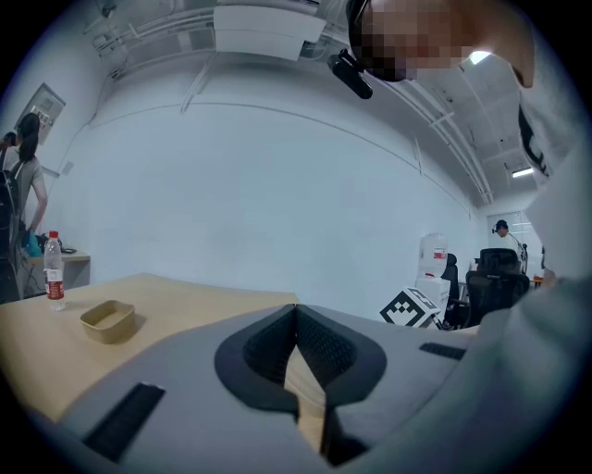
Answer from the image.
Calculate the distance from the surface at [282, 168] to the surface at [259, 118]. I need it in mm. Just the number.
489
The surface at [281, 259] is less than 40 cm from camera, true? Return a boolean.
False
